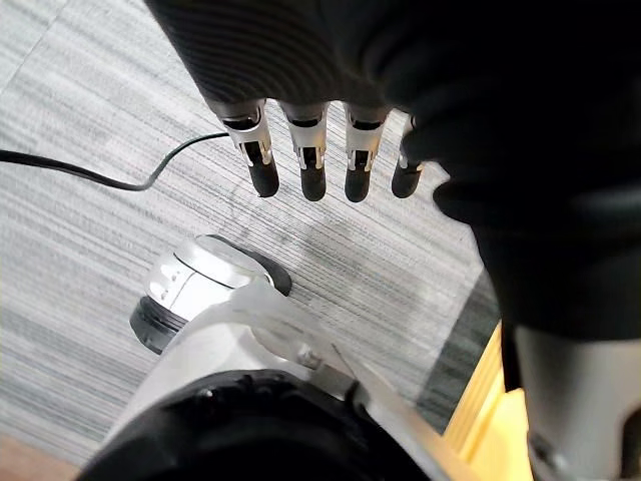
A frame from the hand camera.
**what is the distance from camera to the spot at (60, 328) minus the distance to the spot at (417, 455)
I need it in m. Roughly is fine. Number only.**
0.38

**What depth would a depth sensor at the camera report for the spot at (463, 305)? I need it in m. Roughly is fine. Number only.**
0.62

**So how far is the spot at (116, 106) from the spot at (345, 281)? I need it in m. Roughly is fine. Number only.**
0.49

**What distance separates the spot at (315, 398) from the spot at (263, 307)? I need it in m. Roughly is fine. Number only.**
0.12

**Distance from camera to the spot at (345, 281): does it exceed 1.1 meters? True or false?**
False

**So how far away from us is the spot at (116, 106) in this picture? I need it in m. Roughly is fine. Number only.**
0.50

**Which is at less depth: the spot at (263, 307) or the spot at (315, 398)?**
spot at (315, 398)

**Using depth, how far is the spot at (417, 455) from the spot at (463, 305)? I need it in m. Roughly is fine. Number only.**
0.56

